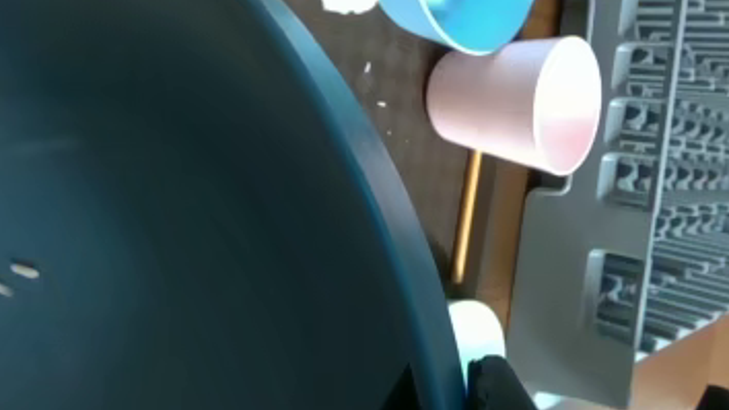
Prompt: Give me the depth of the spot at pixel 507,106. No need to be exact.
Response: 34 cm

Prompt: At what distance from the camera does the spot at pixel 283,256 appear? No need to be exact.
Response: 12 cm

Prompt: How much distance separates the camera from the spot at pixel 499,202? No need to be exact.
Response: 48 cm

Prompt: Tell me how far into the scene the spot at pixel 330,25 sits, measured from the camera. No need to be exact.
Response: 34 cm

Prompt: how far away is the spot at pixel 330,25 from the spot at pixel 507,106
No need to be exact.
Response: 10 cm

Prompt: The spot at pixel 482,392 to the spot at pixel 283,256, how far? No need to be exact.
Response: 5 cm

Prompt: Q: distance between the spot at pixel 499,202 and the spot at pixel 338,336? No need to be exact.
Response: 38 cm

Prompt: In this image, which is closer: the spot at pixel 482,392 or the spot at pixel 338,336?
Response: The spot at pixel 482,392

